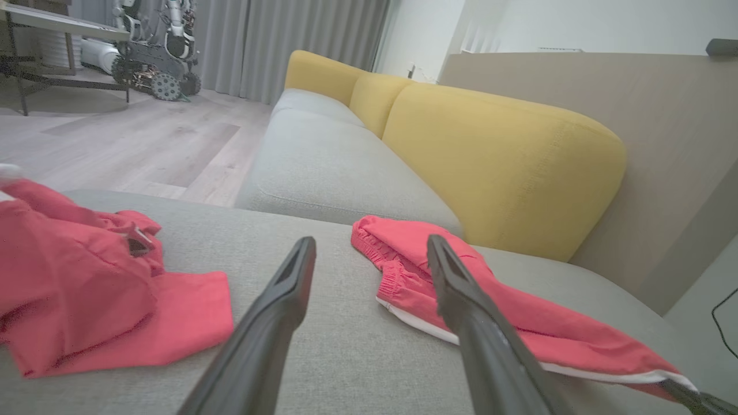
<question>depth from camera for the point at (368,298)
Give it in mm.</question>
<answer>Roughly 313 millimetres.</answer>
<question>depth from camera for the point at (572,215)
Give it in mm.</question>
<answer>Roughly 704 millimetres.</answer>
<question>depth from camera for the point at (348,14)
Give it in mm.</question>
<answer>Roughly 3070 millimetres.</answer>
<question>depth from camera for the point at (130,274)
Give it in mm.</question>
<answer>Roughly 183 millimetres.</answer>
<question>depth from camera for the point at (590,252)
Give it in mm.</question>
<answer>Roughly 768 millimetres.</answer>
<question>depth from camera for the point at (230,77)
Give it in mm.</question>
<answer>Roughly 3114 millimetres.</answer>
